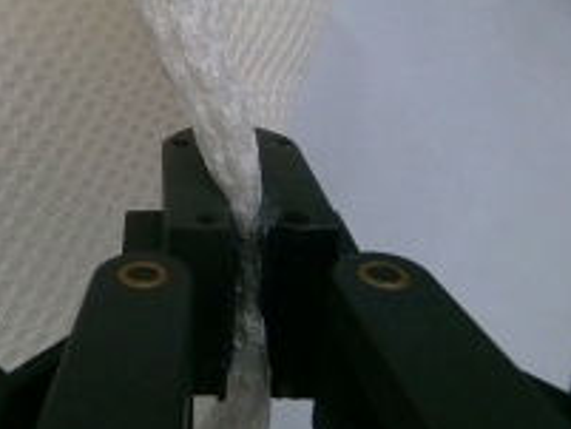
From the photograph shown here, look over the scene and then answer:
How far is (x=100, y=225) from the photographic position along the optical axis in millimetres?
149

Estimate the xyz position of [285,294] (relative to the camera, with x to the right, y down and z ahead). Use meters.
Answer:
(0.000, 0.010, 0.085)

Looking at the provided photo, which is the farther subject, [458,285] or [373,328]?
[458,285]

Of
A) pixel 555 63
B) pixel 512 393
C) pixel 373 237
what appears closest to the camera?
pixel 512 393

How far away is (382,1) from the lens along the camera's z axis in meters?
0.204

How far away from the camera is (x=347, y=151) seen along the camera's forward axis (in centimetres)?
18.2

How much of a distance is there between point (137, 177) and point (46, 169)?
24 millimetres

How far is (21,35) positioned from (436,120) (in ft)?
0.414

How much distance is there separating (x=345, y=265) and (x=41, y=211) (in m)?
0.090

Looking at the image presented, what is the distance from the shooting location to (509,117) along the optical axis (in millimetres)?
217

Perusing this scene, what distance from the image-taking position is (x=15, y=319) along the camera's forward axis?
0.429 feet

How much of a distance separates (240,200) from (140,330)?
0.097 ft

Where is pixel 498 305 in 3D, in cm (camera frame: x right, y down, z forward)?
(5.9, 2.6, 19.5)

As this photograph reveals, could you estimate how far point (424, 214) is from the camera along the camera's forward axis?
0.190 meters

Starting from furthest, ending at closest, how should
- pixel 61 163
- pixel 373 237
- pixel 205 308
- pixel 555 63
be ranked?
pixel 555 63, pixel 373 237, pixel 61 163, pixel 205 308

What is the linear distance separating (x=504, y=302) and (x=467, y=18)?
0.312 feet

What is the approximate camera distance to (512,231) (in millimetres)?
205

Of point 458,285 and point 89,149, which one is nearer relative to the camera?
point 89,149

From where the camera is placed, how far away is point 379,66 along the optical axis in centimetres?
19.6

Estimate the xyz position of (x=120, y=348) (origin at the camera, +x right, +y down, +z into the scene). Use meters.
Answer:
(-0.017, 0.013, 0.061)

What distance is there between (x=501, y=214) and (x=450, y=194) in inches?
0.75

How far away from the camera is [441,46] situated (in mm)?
211
